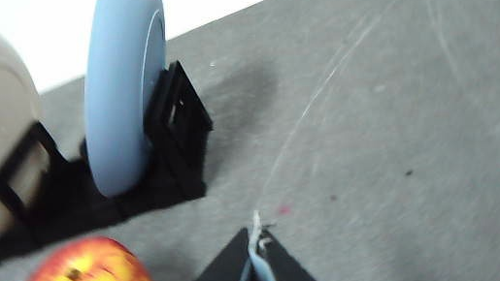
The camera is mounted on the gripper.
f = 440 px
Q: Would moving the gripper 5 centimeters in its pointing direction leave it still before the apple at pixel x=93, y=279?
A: yes
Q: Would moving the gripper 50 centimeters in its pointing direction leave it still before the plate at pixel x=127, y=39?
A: no
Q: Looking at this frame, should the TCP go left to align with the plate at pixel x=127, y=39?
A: yes
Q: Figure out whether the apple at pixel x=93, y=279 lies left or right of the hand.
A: Hmm, left.
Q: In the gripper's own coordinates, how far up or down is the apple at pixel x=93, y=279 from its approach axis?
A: Move the gripper 7.6 centimeters down.
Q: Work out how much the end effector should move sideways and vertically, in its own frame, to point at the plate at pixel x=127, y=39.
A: It's 8.5 centimeters left and 3.8 centimeters up.
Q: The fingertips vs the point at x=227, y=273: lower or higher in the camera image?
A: The fingertips are higher in the camera image.
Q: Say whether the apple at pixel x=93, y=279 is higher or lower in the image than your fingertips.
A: The apple at pixel x=93, y=279 is lower in the image.
